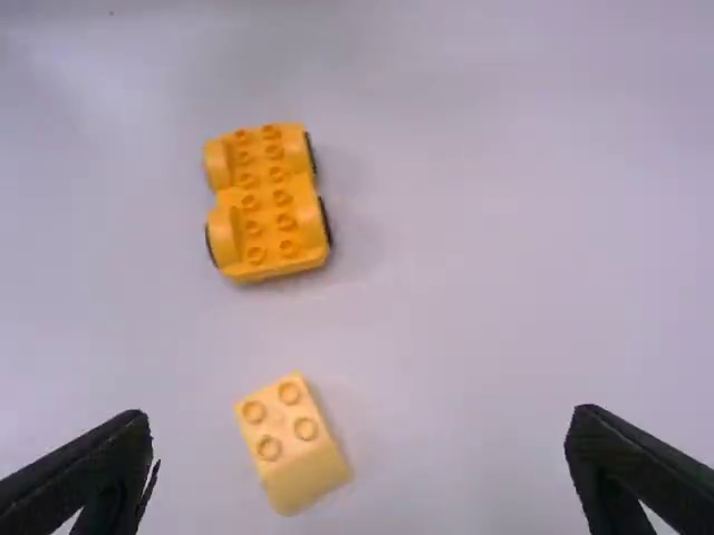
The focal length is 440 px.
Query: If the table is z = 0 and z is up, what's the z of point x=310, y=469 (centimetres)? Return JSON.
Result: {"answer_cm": 1.5}
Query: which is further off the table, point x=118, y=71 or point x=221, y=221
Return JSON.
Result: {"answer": "point x=221, y=221"}
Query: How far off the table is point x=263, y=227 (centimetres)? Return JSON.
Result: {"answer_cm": 2.0}
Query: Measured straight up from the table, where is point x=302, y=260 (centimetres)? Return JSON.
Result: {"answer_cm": 1.9}
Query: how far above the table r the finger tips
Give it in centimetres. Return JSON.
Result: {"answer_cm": 10.6}
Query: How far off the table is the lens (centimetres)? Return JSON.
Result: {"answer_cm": 20.6}
